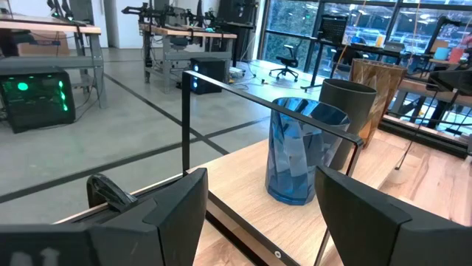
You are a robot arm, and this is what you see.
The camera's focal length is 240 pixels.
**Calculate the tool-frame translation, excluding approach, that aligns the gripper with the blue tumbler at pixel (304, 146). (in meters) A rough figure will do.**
0.06 m to the right / 0.04 m down

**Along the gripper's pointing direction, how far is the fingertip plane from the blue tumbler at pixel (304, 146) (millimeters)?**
132 mm

